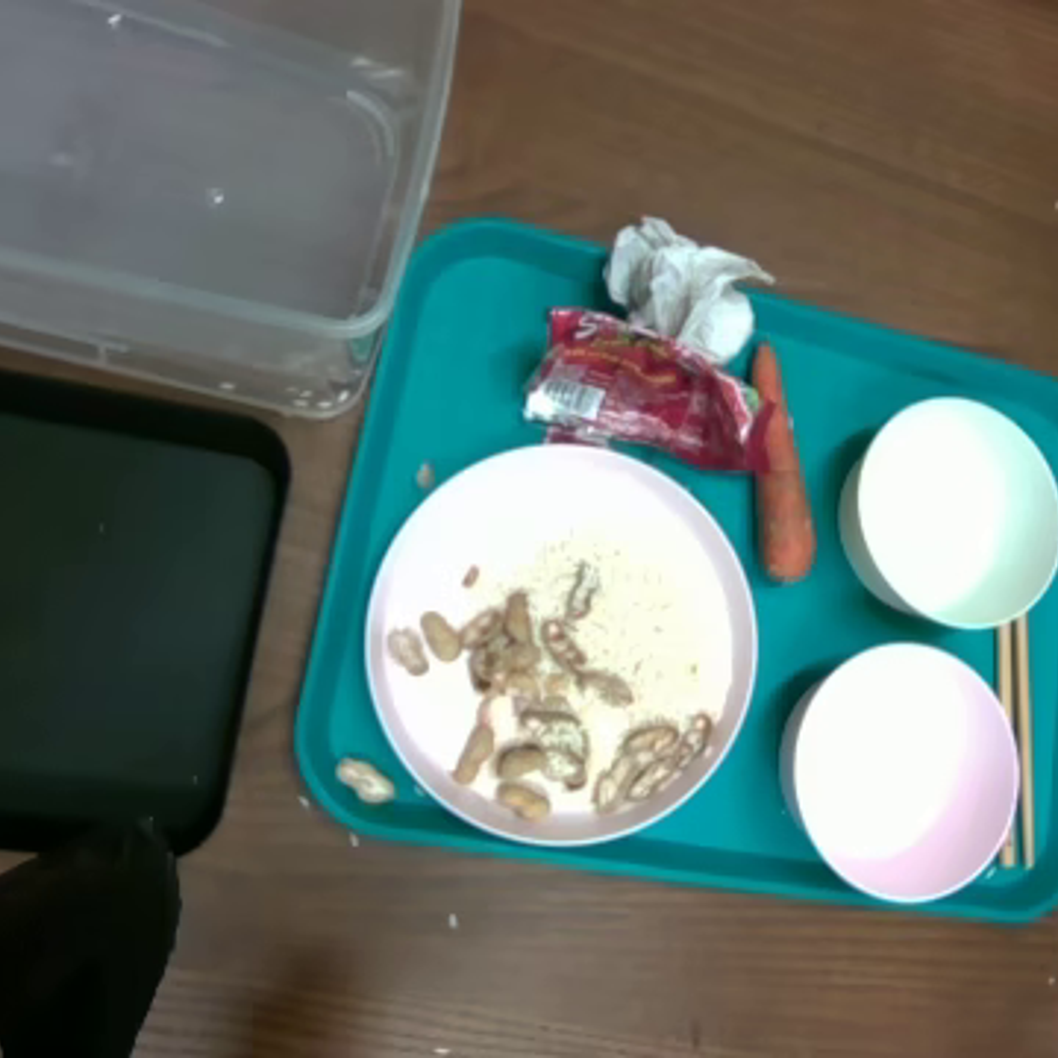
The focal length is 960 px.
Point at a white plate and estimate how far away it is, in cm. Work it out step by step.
Pixel: (548, 489)
Opposite edges: (423, 506), (699, 783)
Size in the image = √((699 - 423)² + (783 - 506)²) = 391 px
Actual size ≈ 18.4 cm
Depth = focal length × actual size / size in the image = 960 × 18.4 / 391 = 45.2 cm
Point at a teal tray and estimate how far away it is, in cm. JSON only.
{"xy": [495, 274], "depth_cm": 49.0}
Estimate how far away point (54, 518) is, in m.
0.42
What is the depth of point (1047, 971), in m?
0.51
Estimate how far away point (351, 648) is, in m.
0.44
